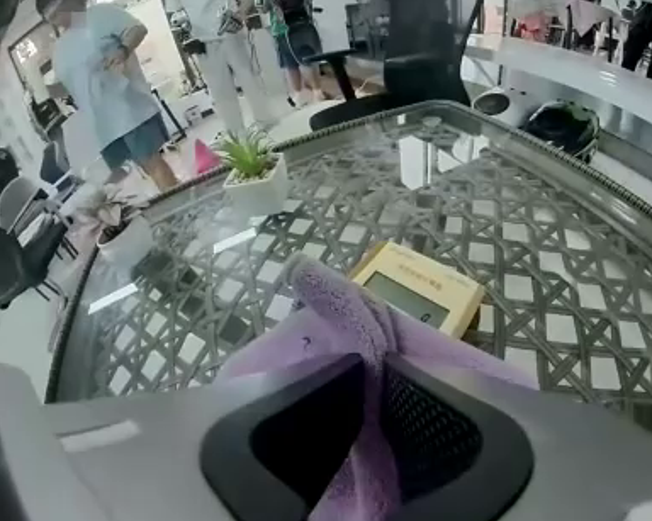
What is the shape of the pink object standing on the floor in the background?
Roughly conical

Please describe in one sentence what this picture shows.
A gripper holds a purple cloth over a transparent table with a woven lattice beneath its surface, on which stand two potted plants and a pale yellow object with a grey panel, while people and chairs are visible in the background.

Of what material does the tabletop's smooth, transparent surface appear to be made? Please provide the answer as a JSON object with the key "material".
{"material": "glass"}

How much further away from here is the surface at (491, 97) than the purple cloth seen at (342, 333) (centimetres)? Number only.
80.4

